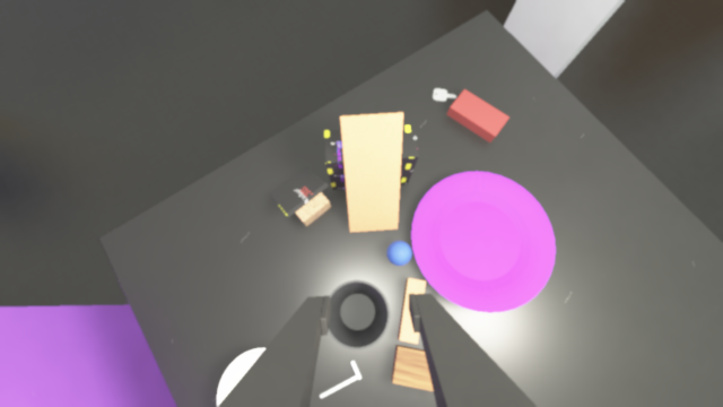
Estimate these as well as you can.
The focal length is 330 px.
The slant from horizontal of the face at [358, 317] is 0°.
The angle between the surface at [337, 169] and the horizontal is 90°.
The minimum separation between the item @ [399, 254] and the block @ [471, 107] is 0.252 m.
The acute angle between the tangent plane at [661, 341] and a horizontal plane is 0°.
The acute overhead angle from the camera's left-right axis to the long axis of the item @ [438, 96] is 9°.
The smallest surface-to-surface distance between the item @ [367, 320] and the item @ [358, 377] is 0.039 m.
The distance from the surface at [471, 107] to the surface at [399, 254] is 0.304 m.
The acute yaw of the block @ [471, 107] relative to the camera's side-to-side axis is 38°.
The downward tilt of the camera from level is 73°.
